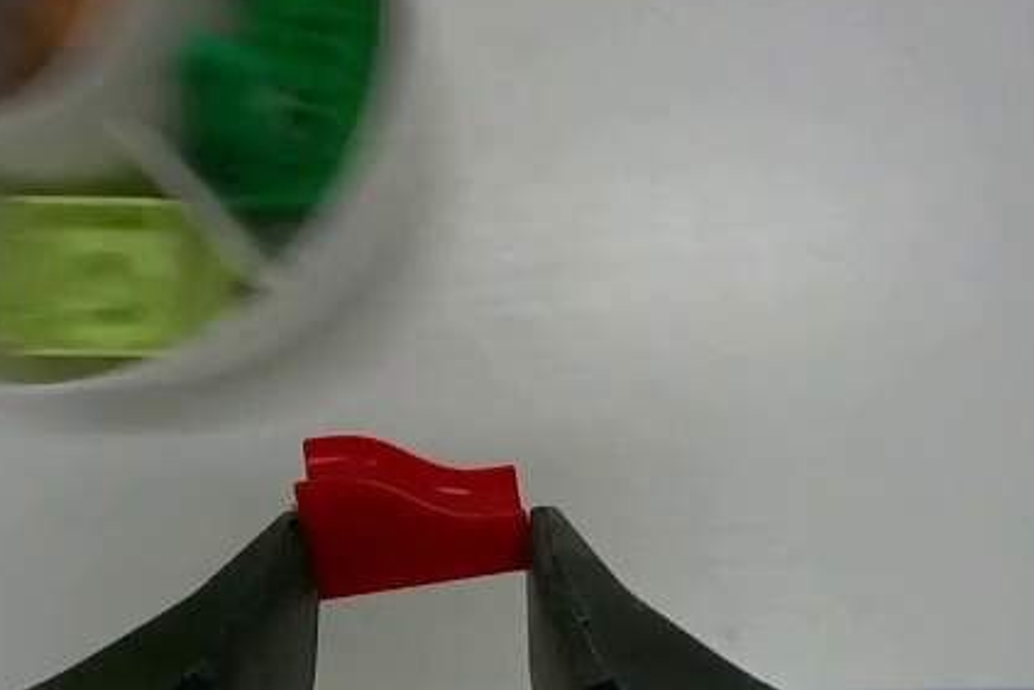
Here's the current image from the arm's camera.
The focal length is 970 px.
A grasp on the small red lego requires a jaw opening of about 2.0 cm.
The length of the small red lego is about 3.2 cm.
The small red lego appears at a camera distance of 13.9 cm.
